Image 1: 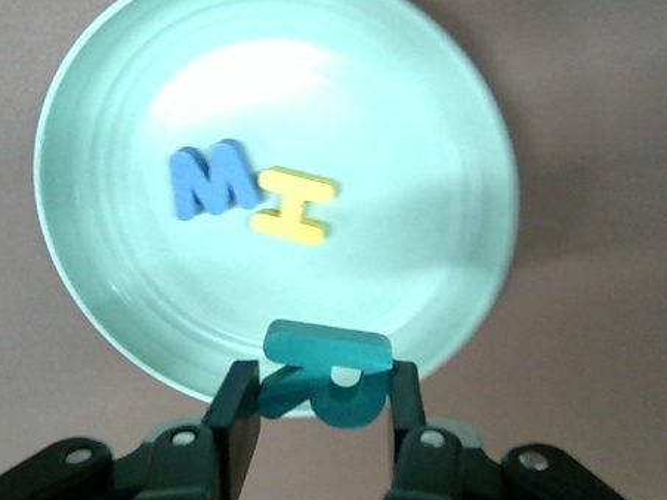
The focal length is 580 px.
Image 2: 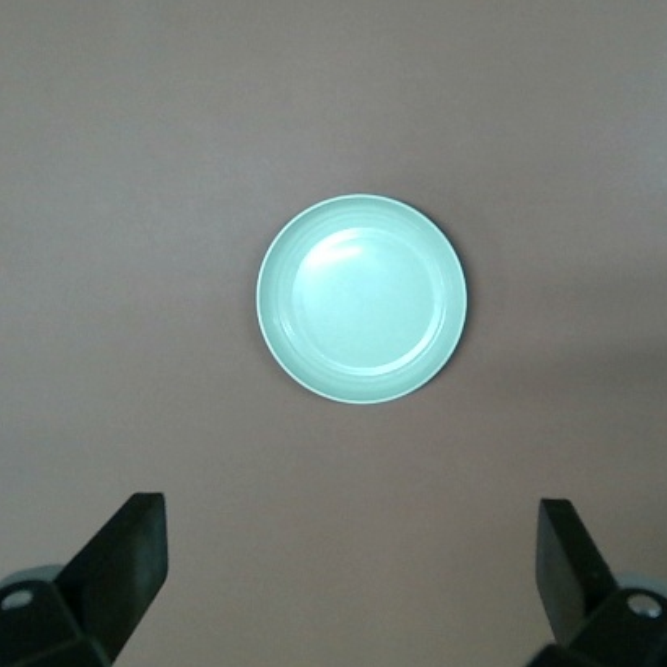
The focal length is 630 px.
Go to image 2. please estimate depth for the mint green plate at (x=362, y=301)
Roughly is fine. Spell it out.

Sixty-two centimetres

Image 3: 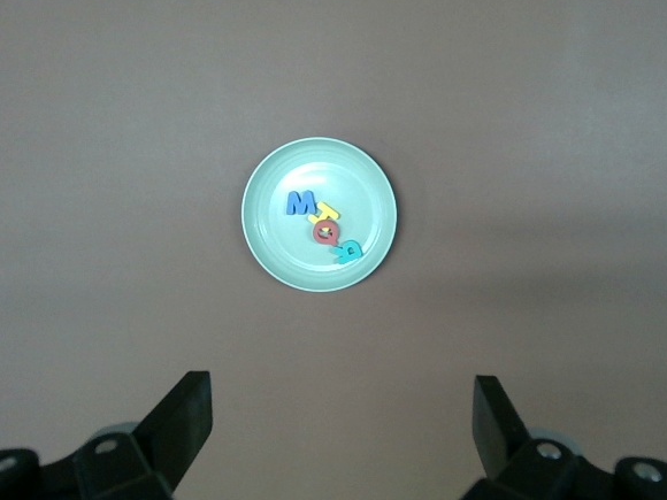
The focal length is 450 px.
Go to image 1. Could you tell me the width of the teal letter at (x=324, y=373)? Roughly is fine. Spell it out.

Three centimetres

